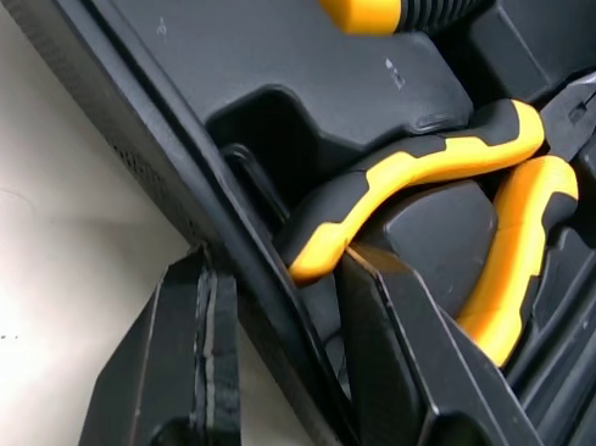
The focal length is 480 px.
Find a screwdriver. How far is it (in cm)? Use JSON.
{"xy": [536, 198], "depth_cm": 12.0}
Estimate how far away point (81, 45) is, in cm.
7.6
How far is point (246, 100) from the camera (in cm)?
9.3
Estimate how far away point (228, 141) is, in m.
0.098
